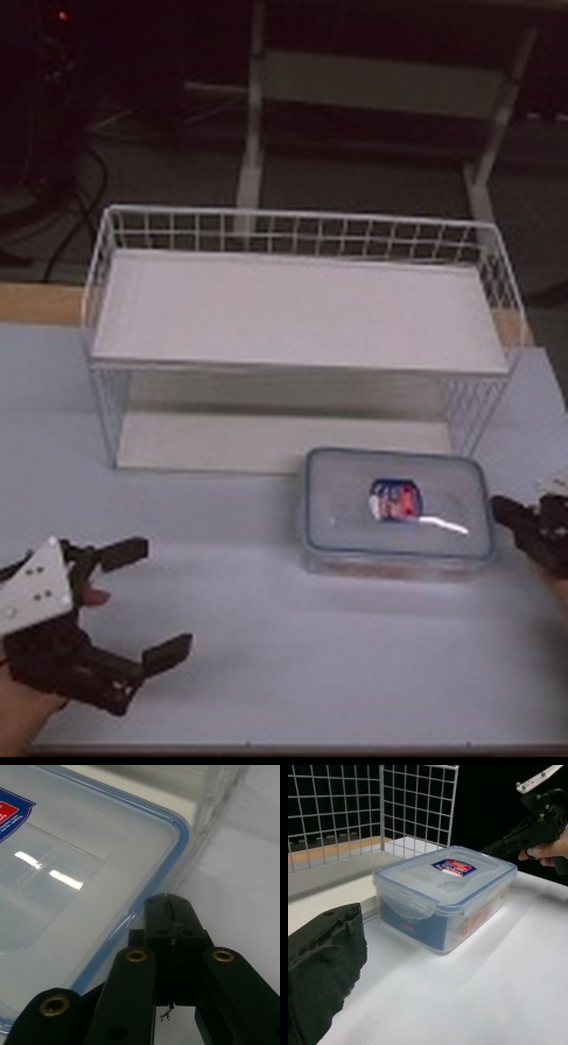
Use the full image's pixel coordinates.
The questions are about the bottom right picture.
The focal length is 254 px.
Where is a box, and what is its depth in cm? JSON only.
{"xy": [446, 897], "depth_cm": 27.1}
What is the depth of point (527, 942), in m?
0.34
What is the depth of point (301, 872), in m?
0.38
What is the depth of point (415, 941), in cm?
30.3
